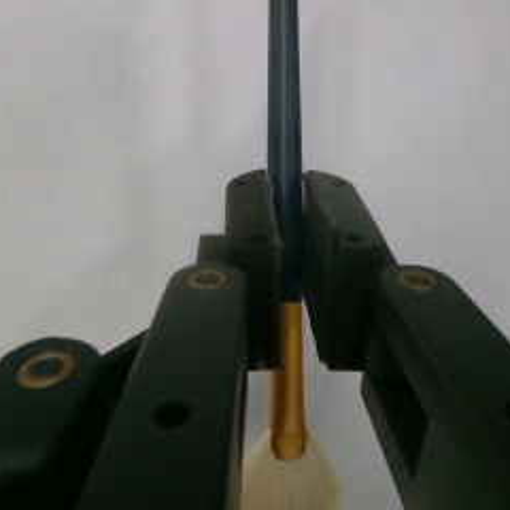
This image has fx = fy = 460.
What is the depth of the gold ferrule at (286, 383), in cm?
10.3
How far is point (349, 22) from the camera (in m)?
0.171
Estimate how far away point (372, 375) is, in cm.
8.6
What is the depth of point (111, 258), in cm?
15.1
